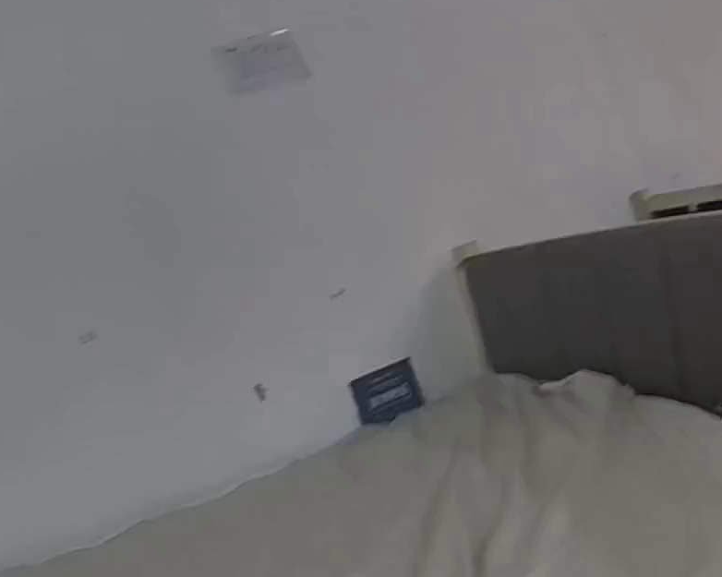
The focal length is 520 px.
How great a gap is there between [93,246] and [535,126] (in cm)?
133.3

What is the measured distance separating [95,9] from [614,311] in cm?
137.8

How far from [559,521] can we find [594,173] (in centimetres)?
138.0

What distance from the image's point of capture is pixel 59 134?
3.774ft

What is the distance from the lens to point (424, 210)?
1449 millimetres

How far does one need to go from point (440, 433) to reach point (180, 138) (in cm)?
91.6

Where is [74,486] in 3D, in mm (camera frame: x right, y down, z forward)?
(-684, 465, 1063)

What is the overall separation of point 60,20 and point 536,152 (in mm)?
1379

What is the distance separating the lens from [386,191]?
1418mm

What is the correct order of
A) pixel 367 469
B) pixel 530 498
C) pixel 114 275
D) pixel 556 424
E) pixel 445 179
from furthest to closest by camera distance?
pixel 445 179 → pixel 114 275 → pixel 367 469 → pixel 556 424 → pixel 530 498

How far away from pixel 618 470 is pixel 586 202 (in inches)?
46.79

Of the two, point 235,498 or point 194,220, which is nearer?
point 235,498

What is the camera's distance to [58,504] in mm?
1042

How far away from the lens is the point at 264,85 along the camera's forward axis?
4.386 ft

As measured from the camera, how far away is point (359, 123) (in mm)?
1414

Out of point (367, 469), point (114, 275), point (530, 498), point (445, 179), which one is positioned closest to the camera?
point (530, 498)

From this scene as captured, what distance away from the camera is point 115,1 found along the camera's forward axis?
1226mm

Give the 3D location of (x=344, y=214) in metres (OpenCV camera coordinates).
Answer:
(-0.035, -0.189, 1.372)

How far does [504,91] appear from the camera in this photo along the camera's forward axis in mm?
1594

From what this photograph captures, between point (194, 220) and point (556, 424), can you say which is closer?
point (556, 424)

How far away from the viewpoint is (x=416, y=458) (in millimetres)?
968

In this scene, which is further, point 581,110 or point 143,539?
point 581,110

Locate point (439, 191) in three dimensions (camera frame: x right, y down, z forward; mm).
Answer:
(221, -269, 1472)
